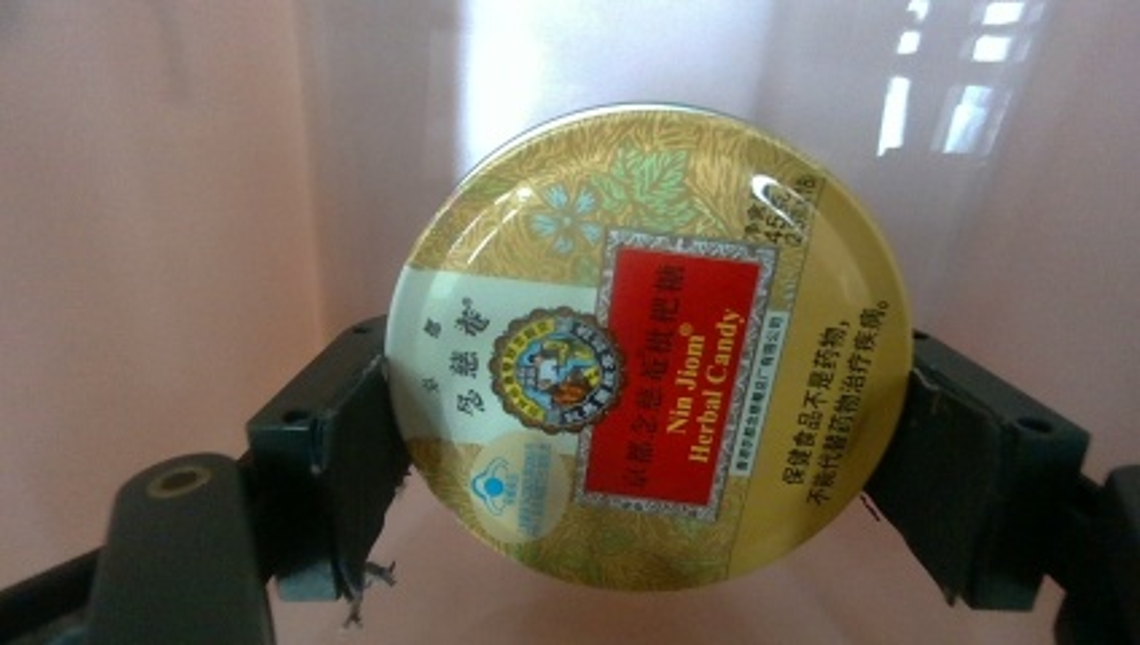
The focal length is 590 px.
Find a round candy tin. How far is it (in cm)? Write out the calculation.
Location: (652, 318)
Edge pixels: (426, 233), (870, 469)
Span in pixels = √((870 - 426)² + (469 - 233)²) = 503 px
Real span ≈ 6.9 cm
Depth = focal length · real span / span in pixels = 590 · 6.9 / 503 = 8.1 cm
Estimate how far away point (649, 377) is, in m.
0.079
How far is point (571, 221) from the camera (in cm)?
7.3
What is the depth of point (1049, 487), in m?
0.065
